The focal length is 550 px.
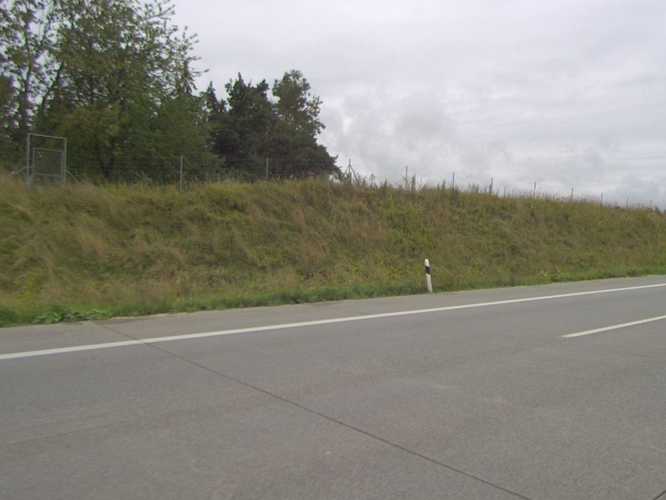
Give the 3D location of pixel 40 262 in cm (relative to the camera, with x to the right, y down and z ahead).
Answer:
(-793, 32, 1541)

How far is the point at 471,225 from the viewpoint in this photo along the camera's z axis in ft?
93.0

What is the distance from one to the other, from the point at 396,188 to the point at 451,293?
1207 cm

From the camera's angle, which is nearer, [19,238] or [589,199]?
[19,238]

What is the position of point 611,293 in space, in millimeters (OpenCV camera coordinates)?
(8556, 1285, 16450)

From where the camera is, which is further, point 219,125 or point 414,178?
point 219,125

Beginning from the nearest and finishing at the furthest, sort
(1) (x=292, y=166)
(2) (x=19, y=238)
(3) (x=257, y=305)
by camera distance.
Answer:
1. (3) (x=257, y=305)
2. (2) (x=19, y=238)
3. (1) (x=292, y=166)

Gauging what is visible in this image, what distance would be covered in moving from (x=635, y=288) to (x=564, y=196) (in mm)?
22184

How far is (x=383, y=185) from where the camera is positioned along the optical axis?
2737 centimetres

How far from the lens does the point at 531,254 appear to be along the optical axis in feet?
93.8

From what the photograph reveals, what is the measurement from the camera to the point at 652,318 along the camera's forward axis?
10834mm

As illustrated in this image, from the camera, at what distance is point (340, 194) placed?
25406 millimetres

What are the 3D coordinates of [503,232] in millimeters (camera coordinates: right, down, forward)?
(9357, -907, 29517)

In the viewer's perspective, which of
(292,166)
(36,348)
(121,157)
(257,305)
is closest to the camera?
(36,348)

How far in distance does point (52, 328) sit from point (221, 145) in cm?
3643

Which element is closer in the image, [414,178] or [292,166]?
[414,178]

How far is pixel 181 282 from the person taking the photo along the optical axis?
1579cm

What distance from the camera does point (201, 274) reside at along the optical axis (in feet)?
57.1

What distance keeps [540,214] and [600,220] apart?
734 centimetres

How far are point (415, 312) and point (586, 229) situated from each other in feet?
93.4

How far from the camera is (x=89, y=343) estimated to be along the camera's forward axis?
8371 millimetres

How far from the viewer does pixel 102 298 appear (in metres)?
12.5

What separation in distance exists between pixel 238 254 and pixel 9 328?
9630 millimetres
